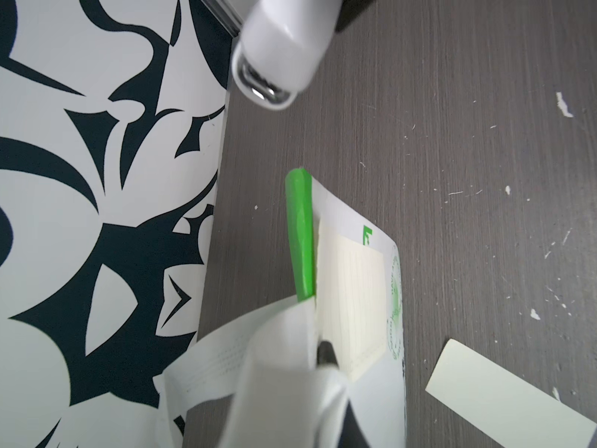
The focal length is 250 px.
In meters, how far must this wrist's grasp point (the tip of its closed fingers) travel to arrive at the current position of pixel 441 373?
0.29

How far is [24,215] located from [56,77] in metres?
0.17

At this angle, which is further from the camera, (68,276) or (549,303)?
(68,276)

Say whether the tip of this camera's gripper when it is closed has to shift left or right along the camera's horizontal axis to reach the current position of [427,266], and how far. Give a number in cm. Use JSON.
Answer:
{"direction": "right", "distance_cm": 16.7}

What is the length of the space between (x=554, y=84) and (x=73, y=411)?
2.395 ft

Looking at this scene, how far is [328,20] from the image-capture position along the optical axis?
0.08m

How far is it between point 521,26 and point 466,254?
295 mm

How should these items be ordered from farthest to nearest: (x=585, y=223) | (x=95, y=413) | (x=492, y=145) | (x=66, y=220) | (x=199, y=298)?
(x=199, y=298)
(x=95, y=413)
(x=66, y=220)
(x=492, y=145)
(x=585, y=223)

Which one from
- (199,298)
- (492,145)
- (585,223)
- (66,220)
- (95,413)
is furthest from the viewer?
(199,298)

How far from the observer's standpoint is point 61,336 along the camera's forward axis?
34.3 cm

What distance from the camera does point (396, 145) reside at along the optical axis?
0.37 meters

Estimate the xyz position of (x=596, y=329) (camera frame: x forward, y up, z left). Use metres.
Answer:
(0.248, -0.102, -0.306)

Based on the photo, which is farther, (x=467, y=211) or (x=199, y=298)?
(x=199, y=298)

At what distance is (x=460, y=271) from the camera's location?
0.31 m

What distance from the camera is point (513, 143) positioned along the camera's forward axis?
0.989ft

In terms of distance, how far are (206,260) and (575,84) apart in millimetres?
620

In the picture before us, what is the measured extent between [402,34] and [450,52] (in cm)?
8.5

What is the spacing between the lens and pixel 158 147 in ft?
1.49

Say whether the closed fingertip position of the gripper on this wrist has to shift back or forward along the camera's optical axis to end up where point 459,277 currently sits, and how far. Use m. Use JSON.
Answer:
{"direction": "forward", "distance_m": 0.212}

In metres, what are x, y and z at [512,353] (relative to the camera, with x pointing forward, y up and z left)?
(0.276, -0.136, -0.240)

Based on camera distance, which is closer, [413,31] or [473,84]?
[473,84]

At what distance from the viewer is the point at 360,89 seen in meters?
0.41

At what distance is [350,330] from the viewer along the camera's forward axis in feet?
0.44

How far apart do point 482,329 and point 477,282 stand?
0.166 ft

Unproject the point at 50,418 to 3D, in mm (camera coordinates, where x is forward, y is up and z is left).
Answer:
(335, -226, 308)

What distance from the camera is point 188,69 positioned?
508 mm

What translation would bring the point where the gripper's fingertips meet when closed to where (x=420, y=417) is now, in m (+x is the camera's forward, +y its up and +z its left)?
(0.212, -0.173, -0.146)
